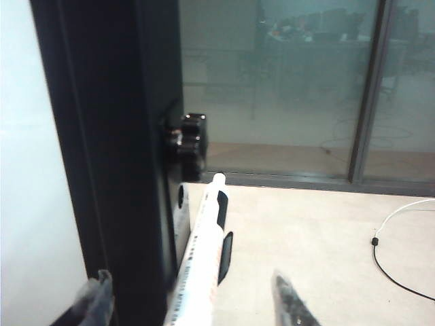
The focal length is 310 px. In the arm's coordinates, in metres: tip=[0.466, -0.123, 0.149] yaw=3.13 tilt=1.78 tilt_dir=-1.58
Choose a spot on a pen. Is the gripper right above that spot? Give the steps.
Pen: pixel (200, 261)
Where the gripper would land: (192, 306)
Error right in the image ≈ 0.001 m
Error up in the image ≈ 0.019 m
Image right, in the arm's axes = (cos(yaw), sin(yaw)) = (cos(3.13), sin(3.13)) = (-1.000, 0.012)
Image up, in the arm's axes = (-sin(yaw), cos(yaw)) = (-0.012, -1.000)
Move = error right × image right + error up × image up = 0.001 × (-1.000, 0.012) + 0.019 × (-0.012, -1.000) = (-0.001, -0.019) m
New position = tip + move = (0.466, -0.123) + (-0.001, -0.019) = (0.465, -0.142) m
Length of the move = √((-0.001)² + (-0.019)²) = 0.019 m
Lined up (within 0.02 m)? 0.019 < 0.02, so yes
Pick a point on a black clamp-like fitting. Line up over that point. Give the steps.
Black clamp-like fitting: pixel (186, 144)
Where the gripper would land: (192, 306)
Error right in the image ≈ -0.003 m
Error up in the image ≈ 0.012 m
Image right, in the arm's axes = (cos(yaw), sin(yaw)) = (cos(3.13), sin(3.13)) = (-1.000, 0.012)
Image up, in the arm's axes = (-sin(yaw), cos(yaw)) = (-0.012, -1.000)
Move = error right × image right + error up × image up = -0.003 × (-1.000, 0.012) + 0.012 × (-0.012, -1.000) = (0.003, -0.012) m
New position = tip + move = (0.466, -0.123) + (0.003, -0.012) = (0.469, -0.135) m
Length of the move = √(0.003² + (-0.012)²) = 0.012 m
Lined up already (within 0.02 m)? 0.012 < 0.02, so yes
